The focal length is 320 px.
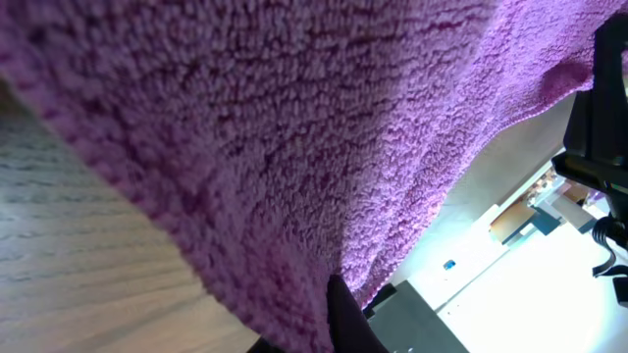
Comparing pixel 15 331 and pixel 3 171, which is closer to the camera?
pixel 3 171

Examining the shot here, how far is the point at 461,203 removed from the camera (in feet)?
1.43

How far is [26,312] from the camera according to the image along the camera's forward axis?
0.270 feet

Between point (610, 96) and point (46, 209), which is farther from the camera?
point (610, 96)

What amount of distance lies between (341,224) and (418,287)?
11.533 ft

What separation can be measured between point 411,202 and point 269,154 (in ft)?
0.27

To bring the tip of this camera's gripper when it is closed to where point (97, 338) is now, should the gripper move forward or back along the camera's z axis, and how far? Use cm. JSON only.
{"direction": "forward", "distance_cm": 1.8}

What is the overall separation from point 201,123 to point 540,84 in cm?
18.7

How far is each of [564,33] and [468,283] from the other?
343.1 centimetres

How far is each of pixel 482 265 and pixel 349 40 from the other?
3.51 m

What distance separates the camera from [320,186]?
98 mm

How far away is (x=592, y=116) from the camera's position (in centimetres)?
19.0

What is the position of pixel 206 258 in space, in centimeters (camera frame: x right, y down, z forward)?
(-2.4, 1.8, 6.9)

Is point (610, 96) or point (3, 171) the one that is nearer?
point (3, 171)

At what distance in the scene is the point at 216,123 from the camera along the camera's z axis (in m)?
0.07

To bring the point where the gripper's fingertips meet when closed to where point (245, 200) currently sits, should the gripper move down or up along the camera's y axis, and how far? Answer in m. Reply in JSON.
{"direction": "up", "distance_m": 0.028}

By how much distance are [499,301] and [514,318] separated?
0.559 feet

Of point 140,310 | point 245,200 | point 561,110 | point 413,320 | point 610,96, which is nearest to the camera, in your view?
point 245,200

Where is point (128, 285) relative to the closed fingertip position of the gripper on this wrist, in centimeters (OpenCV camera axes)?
(-6.0, 0.1, 0.6)

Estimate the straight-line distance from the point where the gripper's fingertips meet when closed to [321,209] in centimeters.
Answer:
2.5

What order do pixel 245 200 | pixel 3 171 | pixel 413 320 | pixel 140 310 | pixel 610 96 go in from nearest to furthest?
pixel 3 171 < pixel 245 200 < pixel 140 310 < pixel 610 96 < pixel 413 320

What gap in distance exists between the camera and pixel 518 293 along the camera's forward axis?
9.526 feet

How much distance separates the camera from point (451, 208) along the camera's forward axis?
41.6 centimetres

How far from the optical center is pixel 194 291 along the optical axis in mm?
134

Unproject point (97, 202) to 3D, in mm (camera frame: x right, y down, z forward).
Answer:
(-50, 6, 71)

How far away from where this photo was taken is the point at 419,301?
3.16m

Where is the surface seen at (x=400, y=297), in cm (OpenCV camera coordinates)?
(82.5, 118.1, 311.5)
